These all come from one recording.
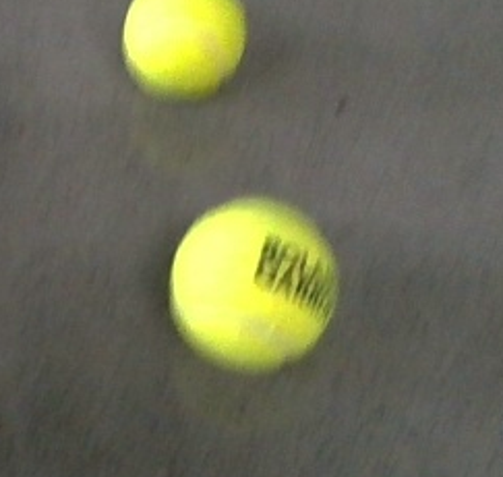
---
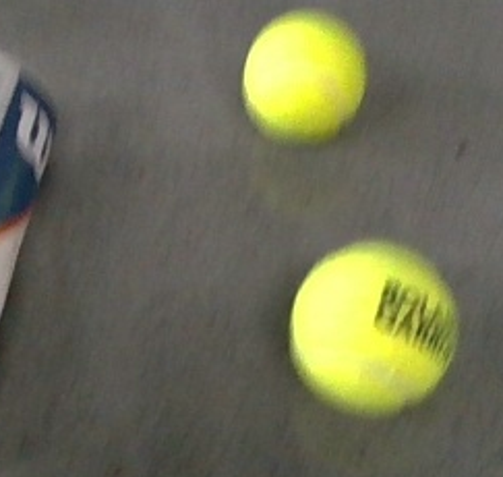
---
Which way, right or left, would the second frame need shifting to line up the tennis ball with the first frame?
left
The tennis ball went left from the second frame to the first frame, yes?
yes
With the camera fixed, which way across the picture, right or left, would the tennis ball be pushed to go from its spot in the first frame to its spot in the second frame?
right
